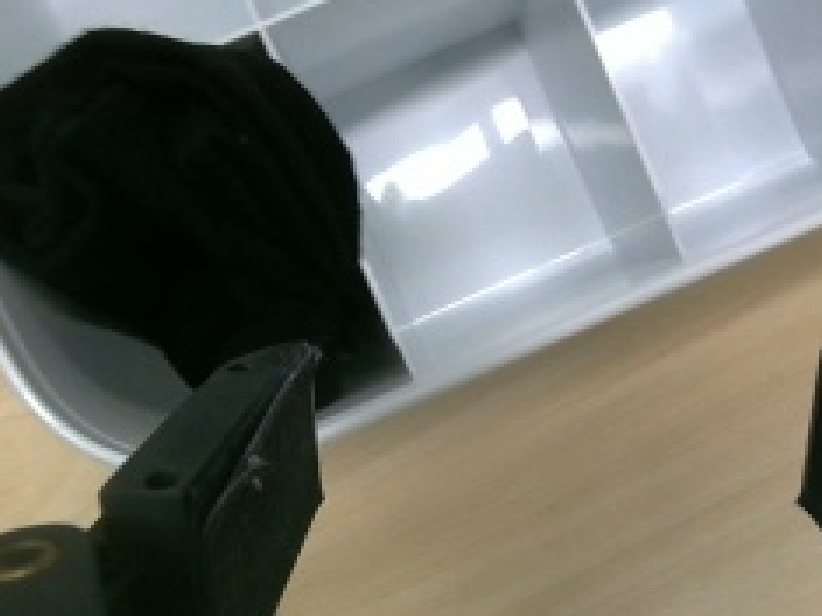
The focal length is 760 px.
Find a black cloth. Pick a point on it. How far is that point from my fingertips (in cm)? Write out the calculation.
Where the fingertips would meet: pixel (554, 393), depth ≈ 11.4 cm
Black cloth: pixel (166, 197), depth ≈ 13.7 cm
Ahead = object depth − fingertip depth = 13.7 − 11.4 = 2.3 cm
Right of the fingertips ≈ -6.8 cm
Down from the fingertips ≈ -3.4 cm
Distance = √(ahead² + right² + down²) = √(2.3² + (-6.8)² + (-3.4)²) = 7.9 cm
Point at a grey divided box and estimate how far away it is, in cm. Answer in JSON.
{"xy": [543, 141], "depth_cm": 20.9}
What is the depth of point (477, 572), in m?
0.215
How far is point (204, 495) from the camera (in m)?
0.069
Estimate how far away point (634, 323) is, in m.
0.215
